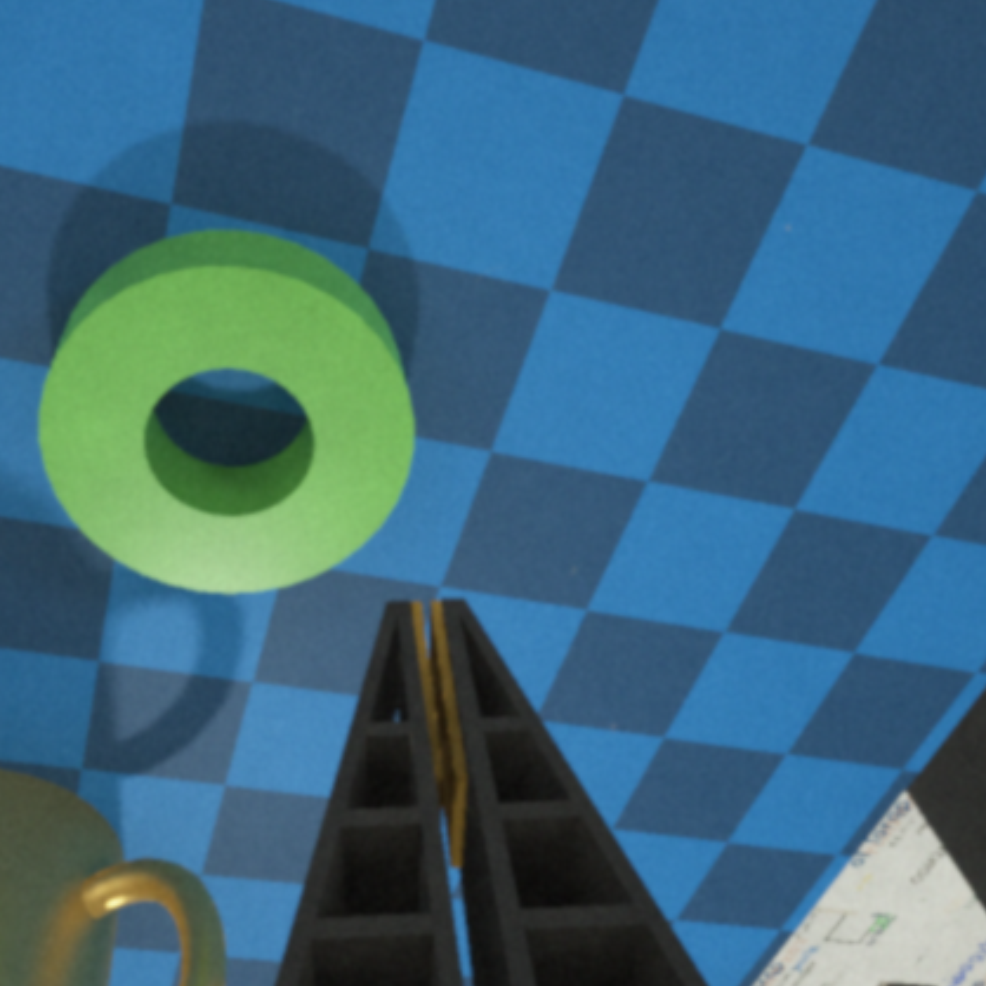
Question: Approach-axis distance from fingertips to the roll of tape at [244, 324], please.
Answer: around 7.2 centimetres

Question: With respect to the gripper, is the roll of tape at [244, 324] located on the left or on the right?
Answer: left

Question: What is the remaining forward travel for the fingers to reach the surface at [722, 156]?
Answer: around 9.5 centimetres

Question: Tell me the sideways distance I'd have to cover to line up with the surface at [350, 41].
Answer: left 0.6 centimetres

